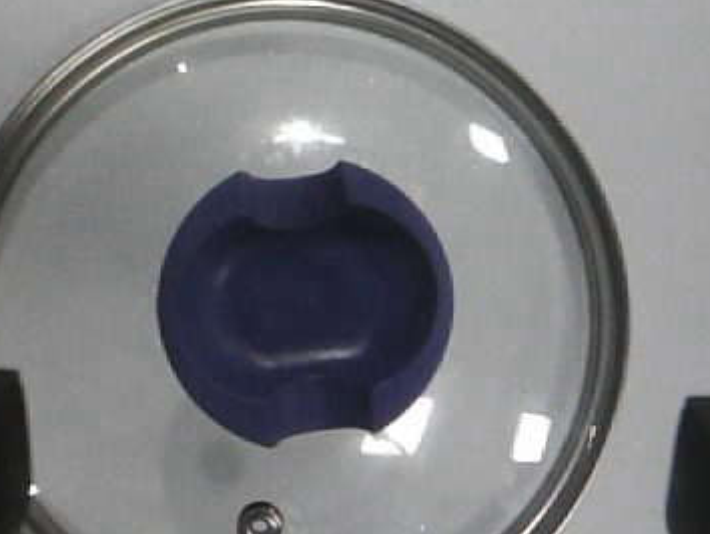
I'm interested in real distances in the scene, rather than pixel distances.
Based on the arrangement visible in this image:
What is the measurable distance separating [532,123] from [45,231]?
0.430ft

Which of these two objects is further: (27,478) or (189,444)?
(189,444)

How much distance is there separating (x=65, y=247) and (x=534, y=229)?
12.3 centimetres

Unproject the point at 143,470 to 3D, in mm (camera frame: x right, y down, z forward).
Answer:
(-53, 51, 250)

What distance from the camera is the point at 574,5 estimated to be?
0.892 feet

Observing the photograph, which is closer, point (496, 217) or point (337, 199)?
point (337, 199)

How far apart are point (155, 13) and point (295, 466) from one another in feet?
0.405

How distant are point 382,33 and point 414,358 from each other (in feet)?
0.336

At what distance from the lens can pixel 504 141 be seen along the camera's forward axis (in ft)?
0.873

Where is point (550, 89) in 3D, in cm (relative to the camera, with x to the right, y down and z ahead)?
(5.4, -4.9, 26.9)

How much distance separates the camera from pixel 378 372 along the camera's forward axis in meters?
0.206

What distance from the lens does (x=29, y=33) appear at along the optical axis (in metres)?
0.258

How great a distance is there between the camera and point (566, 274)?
0.868ft

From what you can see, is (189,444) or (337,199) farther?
(189,444)

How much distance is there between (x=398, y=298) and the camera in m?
0.211

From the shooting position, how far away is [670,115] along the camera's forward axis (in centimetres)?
27.1

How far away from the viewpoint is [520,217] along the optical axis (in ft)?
0.869
